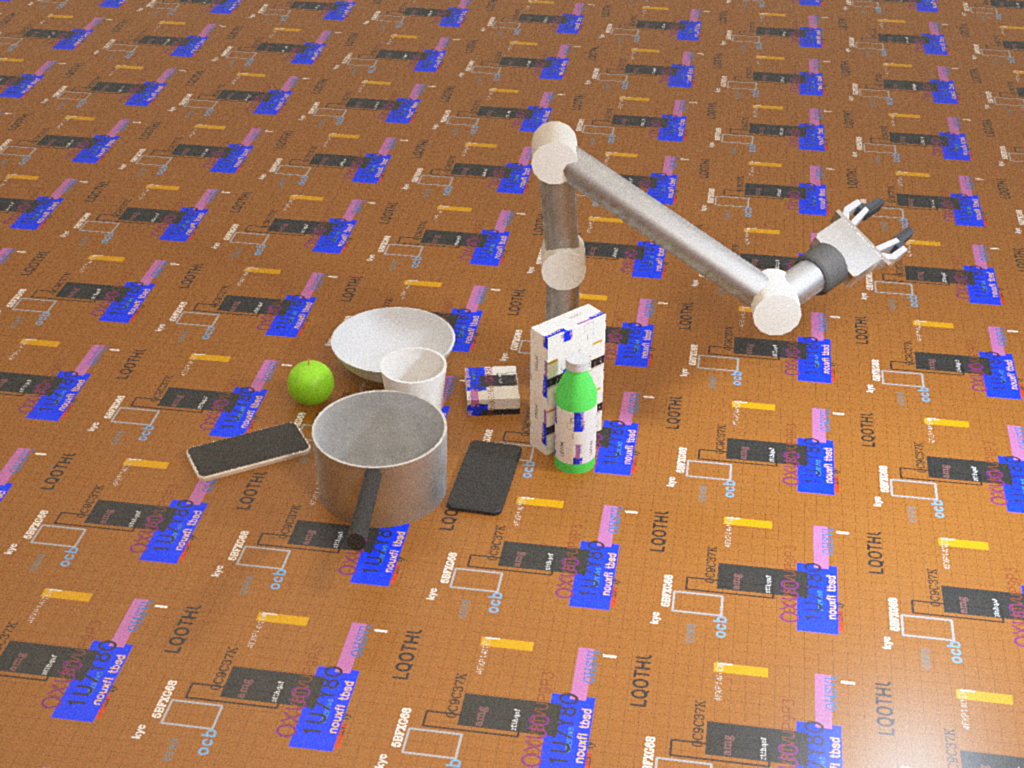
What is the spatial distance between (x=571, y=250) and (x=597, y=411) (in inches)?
8.64

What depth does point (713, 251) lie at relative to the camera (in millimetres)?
1917

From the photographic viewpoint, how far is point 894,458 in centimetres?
201.9

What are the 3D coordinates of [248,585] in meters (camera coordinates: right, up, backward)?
(-0.314, -0.240, -1.807)

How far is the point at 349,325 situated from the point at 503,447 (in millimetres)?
346

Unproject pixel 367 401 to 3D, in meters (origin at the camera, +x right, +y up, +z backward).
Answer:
(-0.189, -0.023, -1.986)

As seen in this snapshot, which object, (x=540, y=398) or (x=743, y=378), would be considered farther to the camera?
(x=743, y=378)

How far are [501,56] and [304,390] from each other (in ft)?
4.433

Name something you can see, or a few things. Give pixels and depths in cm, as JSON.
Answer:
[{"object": "box", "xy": [552, 367], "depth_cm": 195.2}, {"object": "bowl", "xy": [386, 336], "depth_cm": 224.9}]

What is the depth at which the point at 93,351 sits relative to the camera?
2241 mm

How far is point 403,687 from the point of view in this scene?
5.467ft

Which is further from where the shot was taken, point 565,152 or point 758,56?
point 758,56

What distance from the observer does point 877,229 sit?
2.561m

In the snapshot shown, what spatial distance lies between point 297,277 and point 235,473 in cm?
52.2

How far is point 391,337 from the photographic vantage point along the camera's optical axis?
88.56 inches

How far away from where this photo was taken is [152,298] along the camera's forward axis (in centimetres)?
236.9

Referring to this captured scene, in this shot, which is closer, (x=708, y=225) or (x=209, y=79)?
(x=708, y=225)

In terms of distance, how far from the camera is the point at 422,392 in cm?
199.0
